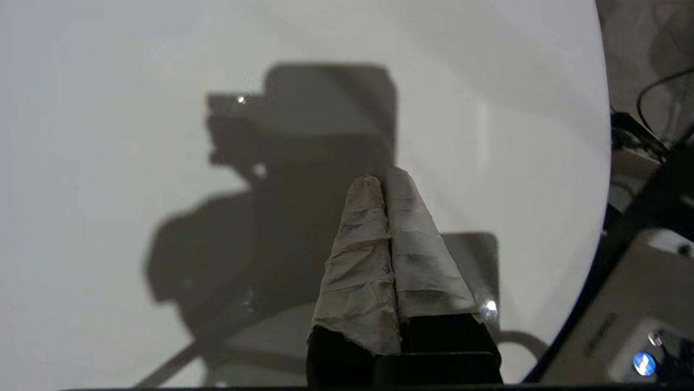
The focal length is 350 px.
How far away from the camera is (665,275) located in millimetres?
251

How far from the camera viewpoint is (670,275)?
248 millimetres

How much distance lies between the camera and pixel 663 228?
0.915ft

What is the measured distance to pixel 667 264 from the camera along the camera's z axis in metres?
0.254

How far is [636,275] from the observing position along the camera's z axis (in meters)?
0.268
